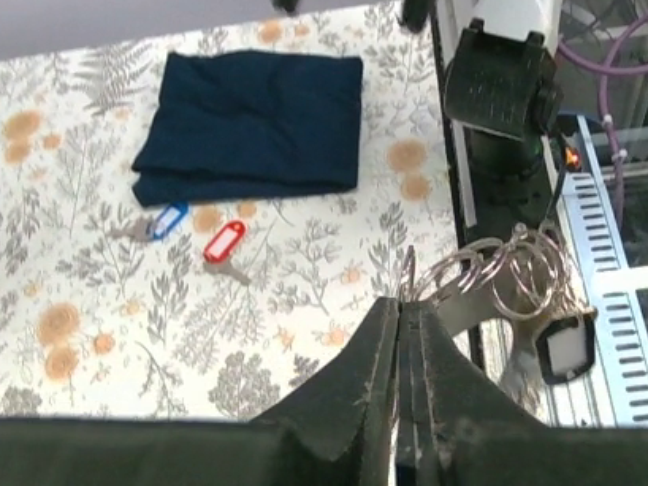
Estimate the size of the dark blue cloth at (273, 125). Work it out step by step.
Physical size ≈ 21.5 cm
Endpoints: (151, 130), (360, 122)
Apparent size = √((360 - 151)² + (130 - 122)²) = 209 px
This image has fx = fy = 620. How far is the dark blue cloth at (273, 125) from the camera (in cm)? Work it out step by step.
Distance from the camera = focal length × physical size / apparent size = 620 × 21.5 / 209 = 63.8 cm
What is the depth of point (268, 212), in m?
0.586
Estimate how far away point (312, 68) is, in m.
0.631
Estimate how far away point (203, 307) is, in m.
0.540
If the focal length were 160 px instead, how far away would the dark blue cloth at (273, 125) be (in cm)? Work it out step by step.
Distance from the camera = focal length × physical size / apparent size = 160 × 21.5 / 209 = 16.5 cm
